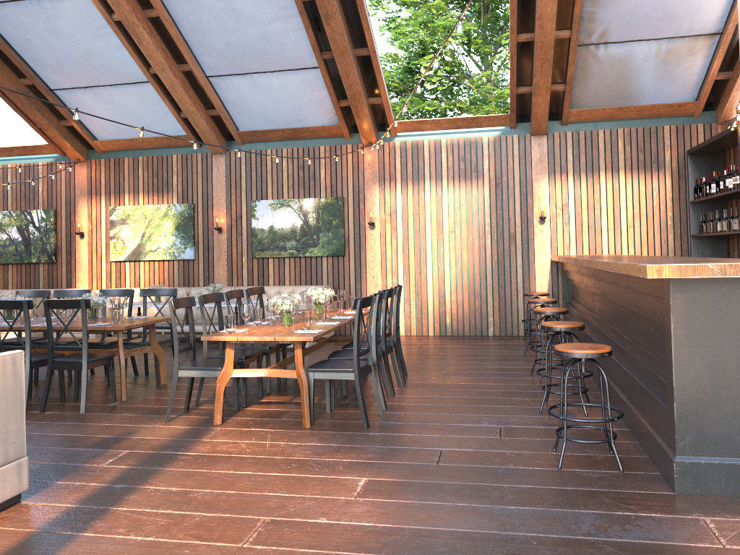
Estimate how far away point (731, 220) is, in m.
8.169
